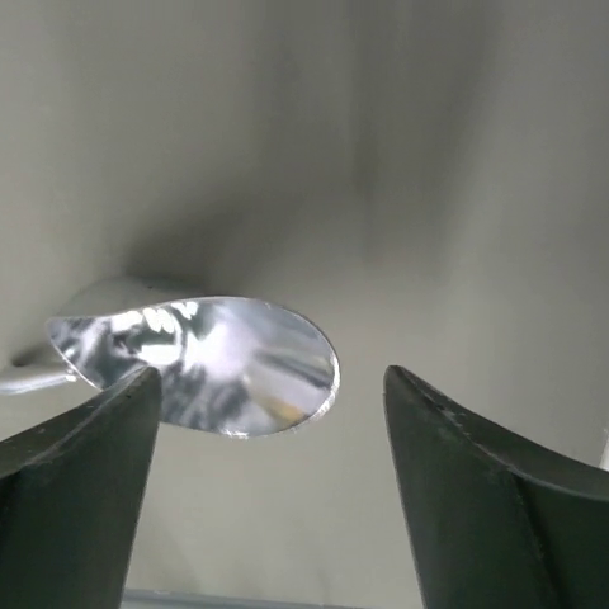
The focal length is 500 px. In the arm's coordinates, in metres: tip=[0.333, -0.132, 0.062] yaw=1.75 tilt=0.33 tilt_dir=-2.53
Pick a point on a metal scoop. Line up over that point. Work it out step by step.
Metal scoop: pixel (221, 362)
Going straight down, the gripper lands at: (285, 316)
Offset right in the image ≈ -0.022 m
Offset up in the image ≈ -0.017 m
Image right, in the arm's axes = (cos(yaw), sin(yaw)) = (cos(1.75), sin(1.75)) = (-0.178, 0.984)
Image up, in the arm's axes = (-sin(yaw), cos(yaw)) = (-0.984, -0.178)
Move = offset right · image right + offset up · image up = -0.022 · (-0.178, 0.984) + (-0.017) · (-0.984, -0.178) = (0.021, -0.019) m
Target = tip + move = (0.333, -0.132) + (0.021, -0.019) = (0.354, -0.151) m
Distance to move = √(0.021² + (-0.019)²) = 0.028 m
Lined up already (within 0.02 m)? 0.028 ≥ 0.02, so no
